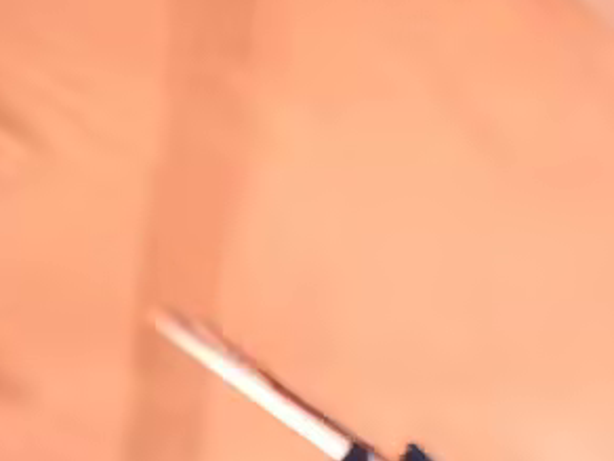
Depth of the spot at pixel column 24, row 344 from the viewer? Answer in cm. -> 48.2 centimeters
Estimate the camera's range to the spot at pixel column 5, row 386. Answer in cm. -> 48.3 centimeters
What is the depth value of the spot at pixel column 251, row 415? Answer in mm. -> 386 millimeters
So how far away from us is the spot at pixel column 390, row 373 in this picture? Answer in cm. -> 35.2 centimeters
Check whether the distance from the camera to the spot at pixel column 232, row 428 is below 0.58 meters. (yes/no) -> Yes
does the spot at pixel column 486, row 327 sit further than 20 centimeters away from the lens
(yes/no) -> Yes
